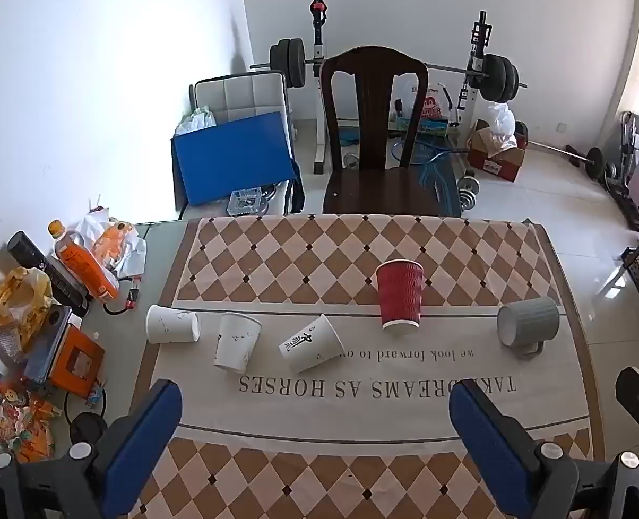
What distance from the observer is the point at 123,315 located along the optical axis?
2.008ft

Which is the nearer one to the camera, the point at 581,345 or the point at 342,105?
the point at 581,345

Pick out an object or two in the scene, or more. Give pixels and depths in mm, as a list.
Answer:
- red ribbed paper cup (399, 296): 533 mm
- dark wooden chair (378, 139): 1310 mm
- checkered tablecloth (311, 484): 407 mm
- grey ribbed mug (527, 322): 478 mm
- orange bottle (83, 261): 528 mm

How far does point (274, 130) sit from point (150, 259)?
0.772 m

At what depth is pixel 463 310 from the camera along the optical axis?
58.5 centimetres

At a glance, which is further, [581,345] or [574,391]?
[581,345]

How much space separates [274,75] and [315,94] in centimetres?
119.2

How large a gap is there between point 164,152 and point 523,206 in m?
2.072

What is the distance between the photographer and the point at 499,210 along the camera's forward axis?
1.812 metres

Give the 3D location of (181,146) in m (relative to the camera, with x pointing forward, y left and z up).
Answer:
(1.149, 0.538, 0.456)

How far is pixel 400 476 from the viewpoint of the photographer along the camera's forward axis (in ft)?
1.331

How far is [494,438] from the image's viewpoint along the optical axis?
0.076 metres

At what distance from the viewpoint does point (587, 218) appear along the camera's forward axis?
1.781 meters

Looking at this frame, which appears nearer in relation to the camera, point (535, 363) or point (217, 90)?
point (535, 363)

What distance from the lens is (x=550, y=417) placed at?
428 mm

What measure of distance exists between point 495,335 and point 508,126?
6.068 feet

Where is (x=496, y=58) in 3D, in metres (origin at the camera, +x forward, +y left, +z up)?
(1.529, -1.106, 1.288)

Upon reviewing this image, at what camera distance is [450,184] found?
5.764 feet
